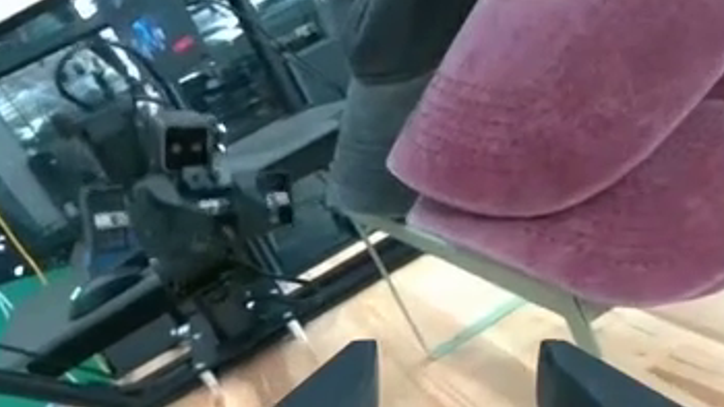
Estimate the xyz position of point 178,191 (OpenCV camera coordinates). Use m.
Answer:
(-0.160, -0.010, 0.602)

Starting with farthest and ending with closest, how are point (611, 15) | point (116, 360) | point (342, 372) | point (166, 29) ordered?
point (166, 29)
point (116, 360)
point (611, 15)
point (342, 372)

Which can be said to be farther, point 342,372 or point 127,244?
point 127,244

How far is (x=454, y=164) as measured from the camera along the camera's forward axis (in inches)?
9.26

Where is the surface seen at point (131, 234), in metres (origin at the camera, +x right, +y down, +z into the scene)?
(-0.195, 0.027, 0.582)

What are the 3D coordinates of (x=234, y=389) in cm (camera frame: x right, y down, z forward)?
(-12.9, 19.1, 68.1)

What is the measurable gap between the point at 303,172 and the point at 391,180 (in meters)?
0.76

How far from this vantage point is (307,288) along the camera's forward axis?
31.96 inches

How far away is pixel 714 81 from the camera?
0.673 ft

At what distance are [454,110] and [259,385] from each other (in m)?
0.49

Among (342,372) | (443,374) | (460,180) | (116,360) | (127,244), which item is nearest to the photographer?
(342,372)

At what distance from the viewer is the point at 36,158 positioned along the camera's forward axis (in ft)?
12.52

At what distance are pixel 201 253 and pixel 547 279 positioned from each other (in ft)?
1.81

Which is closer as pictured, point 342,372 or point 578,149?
point 342,372

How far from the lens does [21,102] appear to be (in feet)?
12.44

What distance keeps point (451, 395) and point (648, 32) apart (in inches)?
13.39

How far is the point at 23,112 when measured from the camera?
12.450 ft

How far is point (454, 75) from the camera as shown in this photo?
24.6cm

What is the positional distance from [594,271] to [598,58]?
0.07 meters

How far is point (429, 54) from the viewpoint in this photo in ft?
1.24

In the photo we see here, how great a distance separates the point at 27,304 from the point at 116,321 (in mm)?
457

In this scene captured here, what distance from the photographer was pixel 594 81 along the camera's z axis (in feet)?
0.69

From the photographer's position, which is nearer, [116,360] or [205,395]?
[205,395]
